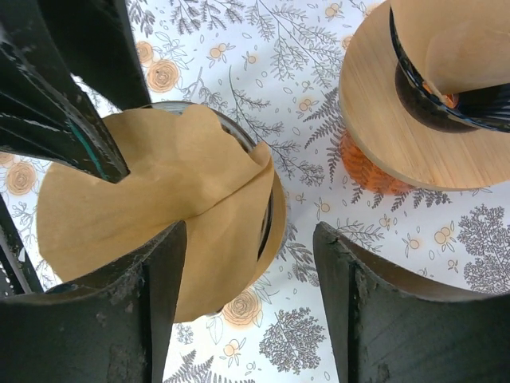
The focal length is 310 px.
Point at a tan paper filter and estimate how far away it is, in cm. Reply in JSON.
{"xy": [194, 175], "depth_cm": 15.0}
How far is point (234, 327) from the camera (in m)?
0.304
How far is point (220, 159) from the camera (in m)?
0.141
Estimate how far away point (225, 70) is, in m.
0.341
